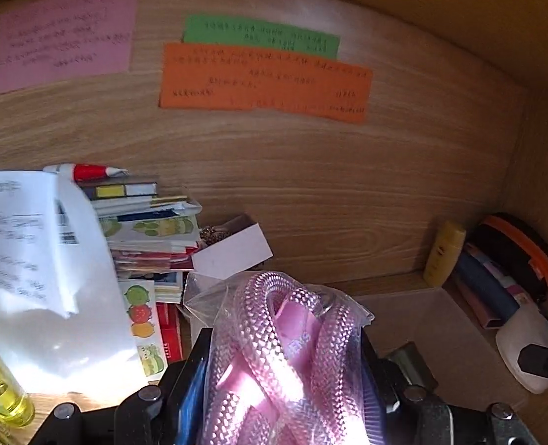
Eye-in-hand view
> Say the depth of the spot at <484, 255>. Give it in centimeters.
38.3
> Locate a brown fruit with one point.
Not in this picture
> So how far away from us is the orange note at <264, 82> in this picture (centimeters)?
26.6
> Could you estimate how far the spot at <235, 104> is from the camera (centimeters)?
26.9
